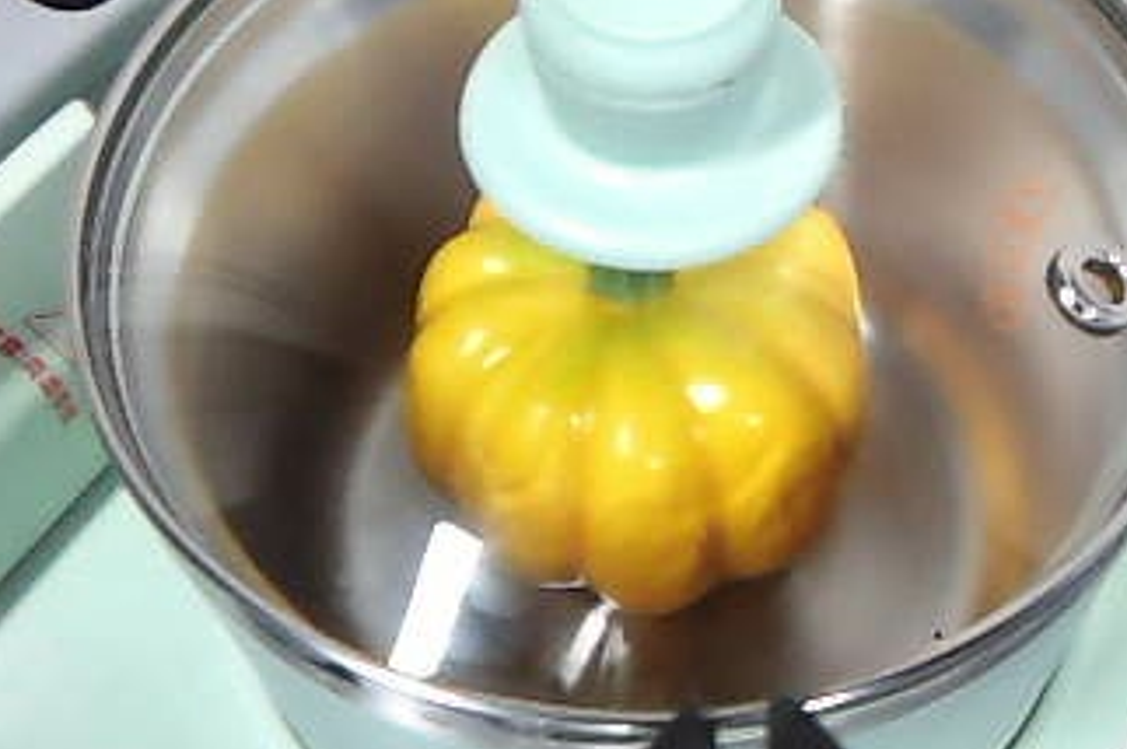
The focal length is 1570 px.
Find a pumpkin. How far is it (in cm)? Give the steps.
Position in the image: (642, 435)
Opposite edges: (406, 401), (857, 415)
Size in pixels = √((857 - 406)² + (415 - 401)²) = 451 px
True size ≈ 7.6 cm
Distance = focal length × true size / size in pixels = 1570 × 7.6 / 451 = 26.5 cm
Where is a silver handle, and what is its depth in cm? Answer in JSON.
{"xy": [43, 43], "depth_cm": 25.8}
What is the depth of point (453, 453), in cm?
26.2
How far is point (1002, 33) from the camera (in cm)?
24.7
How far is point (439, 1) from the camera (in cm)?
26.2
